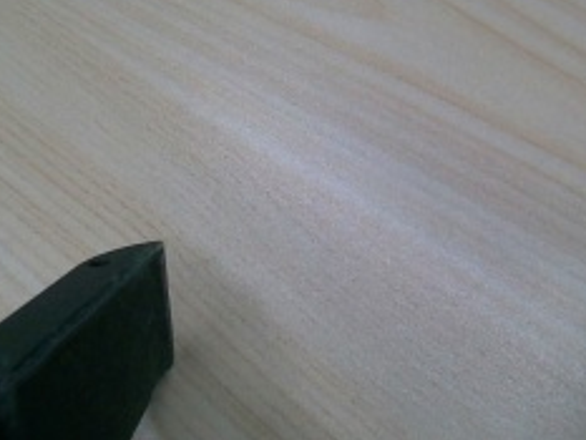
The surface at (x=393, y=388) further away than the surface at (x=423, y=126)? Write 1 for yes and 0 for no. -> 0
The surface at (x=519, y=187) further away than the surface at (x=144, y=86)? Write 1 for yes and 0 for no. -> 0
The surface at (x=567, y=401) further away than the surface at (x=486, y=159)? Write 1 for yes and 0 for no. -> 0
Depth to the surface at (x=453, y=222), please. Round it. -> around 0.11 m
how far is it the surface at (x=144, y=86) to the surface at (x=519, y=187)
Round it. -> around 0.09 m
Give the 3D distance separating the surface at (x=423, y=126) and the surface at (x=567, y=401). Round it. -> around 0.06 m
